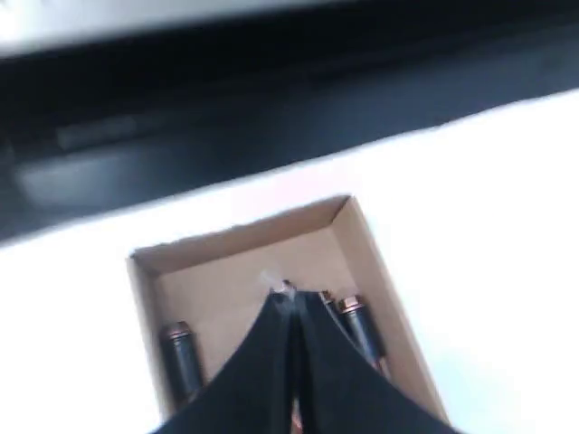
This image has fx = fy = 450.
Tell me whether pixel (400, 405) is closer to the camera than pixel (374, 233).
Answer:
yes
Depth estimate for pixel (30, 397), please. (in m)
Answer:
0.291 m
Camera distance of pixel (195, 198)? (in m)
Answer:
0.361 m
